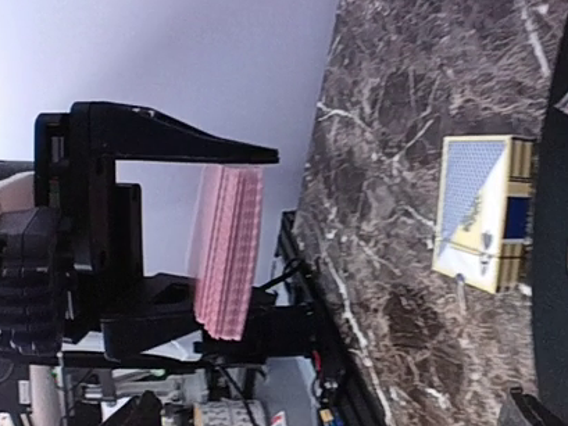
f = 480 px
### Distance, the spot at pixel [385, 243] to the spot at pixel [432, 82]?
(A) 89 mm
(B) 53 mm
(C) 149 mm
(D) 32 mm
C

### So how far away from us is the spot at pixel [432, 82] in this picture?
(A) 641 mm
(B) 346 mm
B

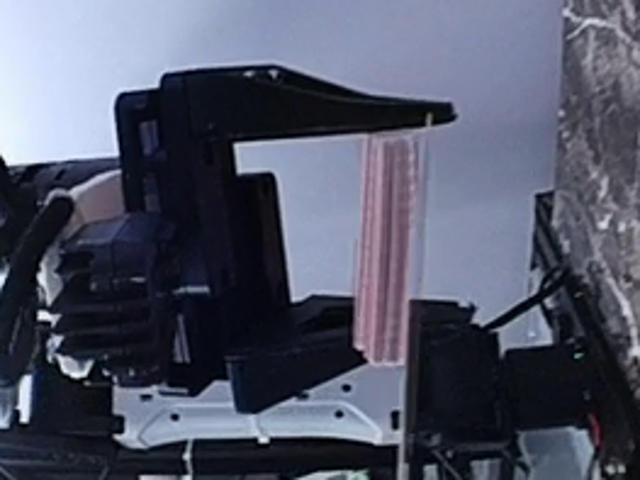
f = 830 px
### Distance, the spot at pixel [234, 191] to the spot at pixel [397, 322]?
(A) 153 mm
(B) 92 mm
B

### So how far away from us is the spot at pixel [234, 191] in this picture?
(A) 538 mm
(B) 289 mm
B

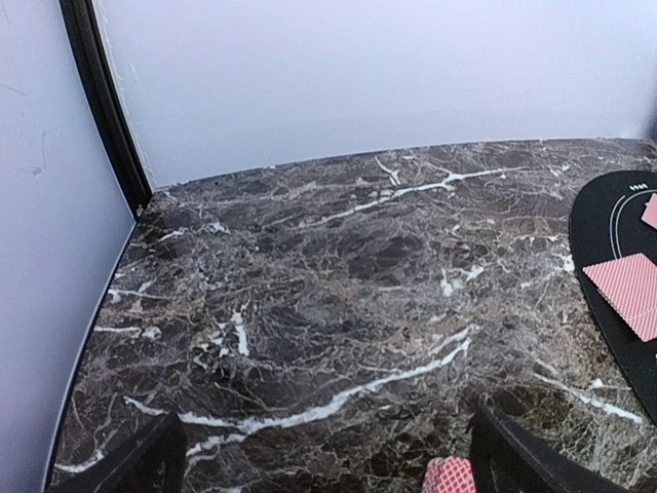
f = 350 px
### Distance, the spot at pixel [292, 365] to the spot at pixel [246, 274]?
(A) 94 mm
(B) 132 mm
A

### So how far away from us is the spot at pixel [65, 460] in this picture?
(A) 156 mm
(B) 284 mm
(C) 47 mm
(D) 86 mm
A

